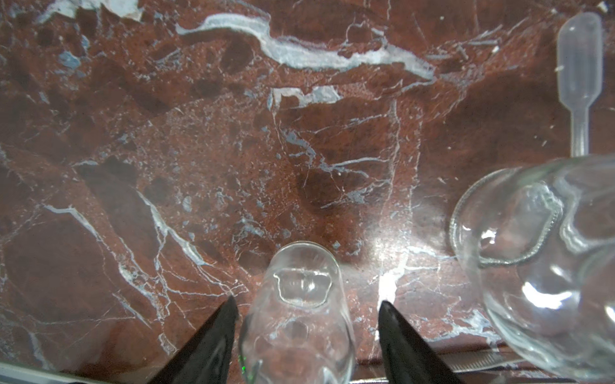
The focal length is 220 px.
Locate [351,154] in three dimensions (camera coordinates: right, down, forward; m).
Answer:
(0.023, -0.019, 0.115)

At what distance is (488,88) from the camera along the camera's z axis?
0.104 metres

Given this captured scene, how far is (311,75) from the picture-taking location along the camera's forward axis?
0.107m

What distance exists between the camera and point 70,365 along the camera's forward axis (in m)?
0.161

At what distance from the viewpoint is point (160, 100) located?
11.4 centimetres

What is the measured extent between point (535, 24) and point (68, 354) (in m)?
0.339

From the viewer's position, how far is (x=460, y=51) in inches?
4.00

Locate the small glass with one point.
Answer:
(302,289)

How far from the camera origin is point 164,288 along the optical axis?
0.141 meters

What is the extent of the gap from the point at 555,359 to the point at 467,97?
0.102 metres

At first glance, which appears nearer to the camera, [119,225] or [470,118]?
[470,118]

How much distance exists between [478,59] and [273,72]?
3.84 inches

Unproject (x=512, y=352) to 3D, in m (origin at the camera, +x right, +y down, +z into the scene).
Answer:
(0.127, 0.093, 0.136)

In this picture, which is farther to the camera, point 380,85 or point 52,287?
point 52,287

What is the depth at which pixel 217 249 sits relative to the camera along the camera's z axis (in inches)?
5.19

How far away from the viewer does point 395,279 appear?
0.130 m

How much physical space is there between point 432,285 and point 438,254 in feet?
0.063
